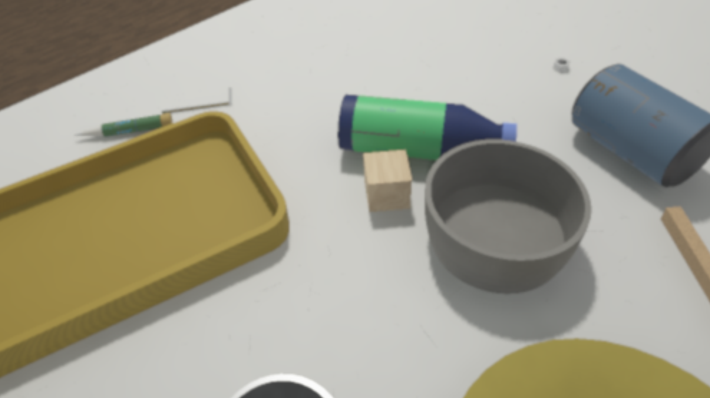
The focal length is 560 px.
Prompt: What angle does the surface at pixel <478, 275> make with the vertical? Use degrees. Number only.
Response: 8

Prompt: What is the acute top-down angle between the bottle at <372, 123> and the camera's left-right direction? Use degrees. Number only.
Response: 11

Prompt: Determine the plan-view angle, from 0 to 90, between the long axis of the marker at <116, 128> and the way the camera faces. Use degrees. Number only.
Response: 81

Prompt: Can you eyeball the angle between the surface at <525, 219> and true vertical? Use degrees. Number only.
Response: 90

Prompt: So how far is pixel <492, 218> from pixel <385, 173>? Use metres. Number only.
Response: 0.10

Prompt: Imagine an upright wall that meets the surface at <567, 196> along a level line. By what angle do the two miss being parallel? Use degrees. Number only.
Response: 5

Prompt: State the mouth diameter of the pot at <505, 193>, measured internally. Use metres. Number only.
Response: 0.12

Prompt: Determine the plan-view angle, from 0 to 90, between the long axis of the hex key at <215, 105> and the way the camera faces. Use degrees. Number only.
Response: 83

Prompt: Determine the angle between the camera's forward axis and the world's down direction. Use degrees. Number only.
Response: 41

